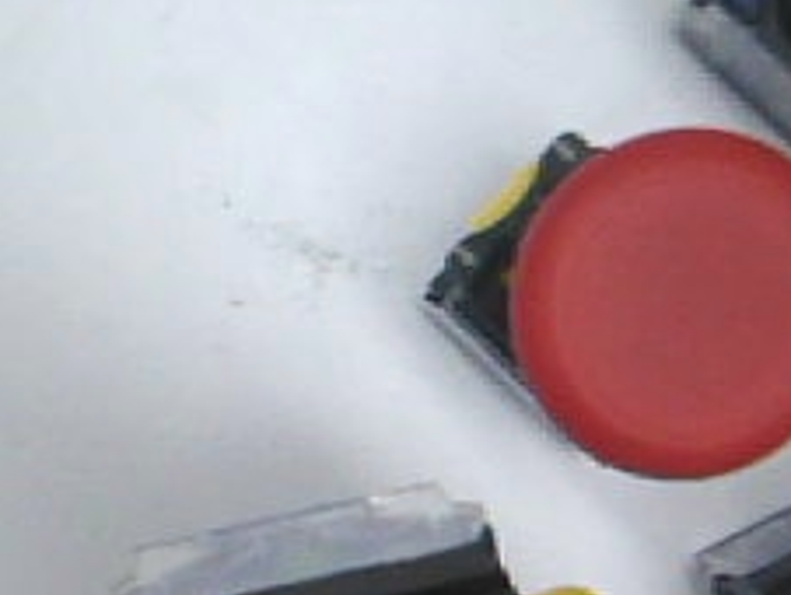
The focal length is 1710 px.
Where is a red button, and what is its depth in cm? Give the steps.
Pixel: (680, 271)
Edge pixels: (684, 131), (684, 477)
Size in pixels = 477 − 131 = 346 px
Physical size ≈ 3.8 cm
Distance from the camera = focal length × physical size / size in pixels = 1710 × 3.8 / 346 = 18.8 cm
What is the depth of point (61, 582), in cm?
25.5
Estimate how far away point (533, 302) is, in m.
0.18
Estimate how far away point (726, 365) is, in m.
0.19
